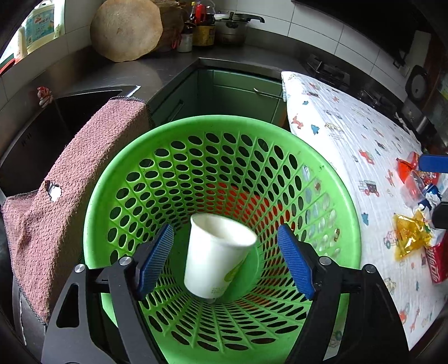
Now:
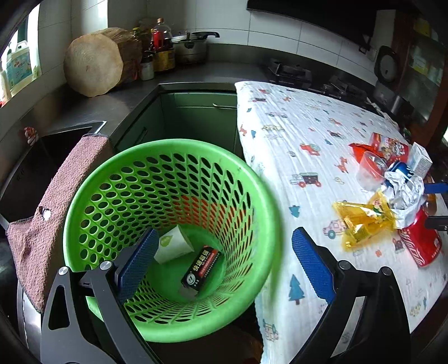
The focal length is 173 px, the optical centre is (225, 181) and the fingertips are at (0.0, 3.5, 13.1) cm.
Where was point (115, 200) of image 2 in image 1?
[154, 182]
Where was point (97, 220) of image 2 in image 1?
[129, 206]
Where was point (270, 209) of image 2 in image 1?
[355, 215]
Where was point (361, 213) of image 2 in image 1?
[414, 228]
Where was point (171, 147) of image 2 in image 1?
[240, 125]
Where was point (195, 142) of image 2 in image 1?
[270, 126]
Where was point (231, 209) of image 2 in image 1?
[294, 208]
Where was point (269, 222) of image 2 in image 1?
[355, 229]
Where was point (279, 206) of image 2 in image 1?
[356, 212]
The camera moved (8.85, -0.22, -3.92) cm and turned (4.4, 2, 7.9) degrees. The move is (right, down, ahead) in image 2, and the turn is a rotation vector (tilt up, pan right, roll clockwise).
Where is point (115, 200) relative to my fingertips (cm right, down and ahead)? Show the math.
Match in image 1: (154, 182)
Lens distortion: too large to triangulate
Depth by eye ≈ 24.9 cm
Right of the camera ≈ -18.8 cm
Down from the camera ≈ 3.3 cm
Offset = (right, down, depth) - fingertips = (-18.8, 3.3, 24.9) - (0.0, 3.5, 13.1) = (-18.8, -0.2, 11.8) cm
Between the fingers? no
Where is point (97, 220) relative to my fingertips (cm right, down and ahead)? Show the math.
Match in image 1: (129, 206)
Lens distortion: too large to triangulate
Depth by eye ≈ 20.7 cm
Right of the camera ≈ -19.8 cm
Down from the camera ≈ 6.1 cm
Offset = (right, down, depth) - fingertips = (-19.8, 6.1, 20.7) - (0.0, 3.5, 13.1) = (-19.8, 2.6, 7.6) cm
Between the fingers? no
